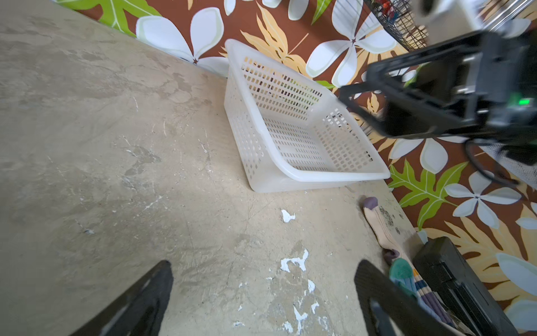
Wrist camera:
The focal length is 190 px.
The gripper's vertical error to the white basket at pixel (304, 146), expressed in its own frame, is 85 mm down.
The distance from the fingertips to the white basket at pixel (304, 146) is 398 mm.
